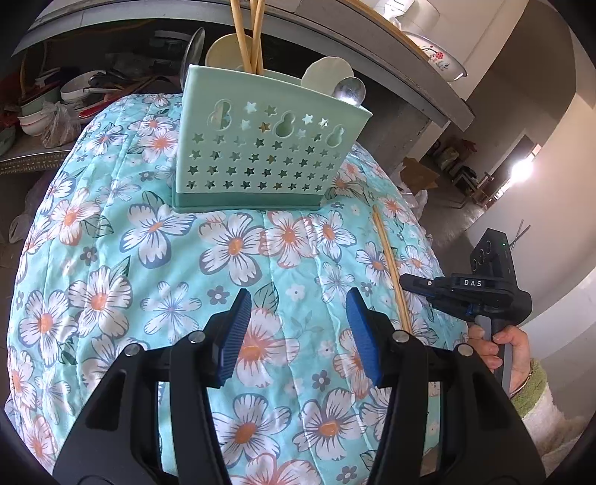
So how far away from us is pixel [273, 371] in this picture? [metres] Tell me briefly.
The depth is 0.156 m.

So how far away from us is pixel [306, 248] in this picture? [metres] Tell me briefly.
The depth is 0.245 m.

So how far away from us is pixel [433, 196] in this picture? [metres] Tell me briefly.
The depth is 2.323 m.

